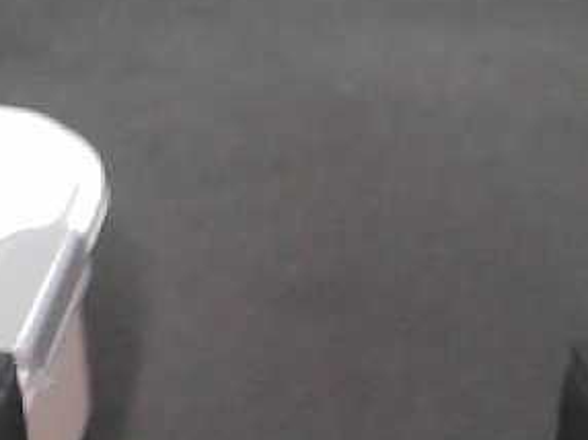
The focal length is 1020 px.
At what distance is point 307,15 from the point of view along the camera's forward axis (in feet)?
2.791

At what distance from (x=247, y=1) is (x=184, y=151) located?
234mm

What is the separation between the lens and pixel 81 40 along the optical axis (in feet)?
2.730

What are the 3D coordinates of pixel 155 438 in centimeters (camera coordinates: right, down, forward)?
(-6.7, 10.5, 50.2)

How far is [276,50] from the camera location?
31.69 inches

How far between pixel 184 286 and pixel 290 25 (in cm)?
32.7

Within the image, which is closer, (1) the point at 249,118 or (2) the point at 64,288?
(2) the point at 64,288

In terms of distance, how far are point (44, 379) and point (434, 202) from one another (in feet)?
1.150

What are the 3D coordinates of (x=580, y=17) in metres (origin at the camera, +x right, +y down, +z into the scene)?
(0.234, -0.166, 0.826)

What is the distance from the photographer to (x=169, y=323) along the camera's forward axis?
56.4 cm

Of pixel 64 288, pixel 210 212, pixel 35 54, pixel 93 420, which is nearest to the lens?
pixel 64 288

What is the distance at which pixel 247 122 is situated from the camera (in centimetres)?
72.1

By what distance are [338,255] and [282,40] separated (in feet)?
0.902

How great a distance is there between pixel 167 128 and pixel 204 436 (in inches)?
11.00

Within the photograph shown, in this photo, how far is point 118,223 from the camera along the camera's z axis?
63.8 centimetres

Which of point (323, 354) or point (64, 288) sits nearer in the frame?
point (64, 288)

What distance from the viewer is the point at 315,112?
2.393 feet

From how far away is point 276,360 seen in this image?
21.30 inches

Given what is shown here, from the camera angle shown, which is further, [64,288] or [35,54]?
[35,54]

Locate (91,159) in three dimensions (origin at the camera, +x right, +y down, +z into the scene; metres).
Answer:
(-0.084, -0.025, 0.421)

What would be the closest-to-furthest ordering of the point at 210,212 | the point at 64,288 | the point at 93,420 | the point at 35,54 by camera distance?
1. the point at 64,288
2. the point at 93,420
3. the point at 210,212
4. the point at 35,54

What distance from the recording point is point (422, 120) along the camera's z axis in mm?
716

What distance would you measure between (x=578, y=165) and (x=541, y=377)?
193mm
